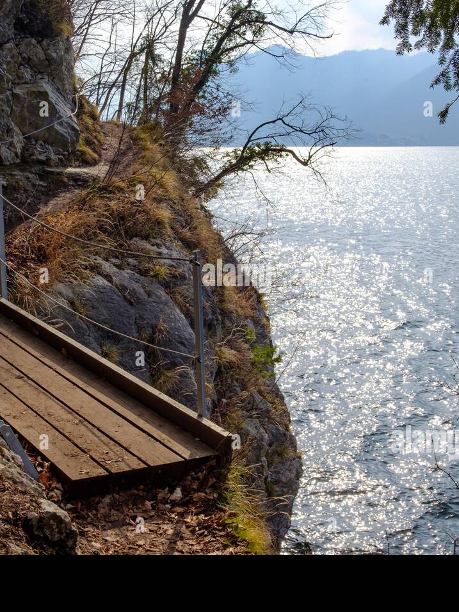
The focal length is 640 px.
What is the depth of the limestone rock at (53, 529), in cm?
337.5
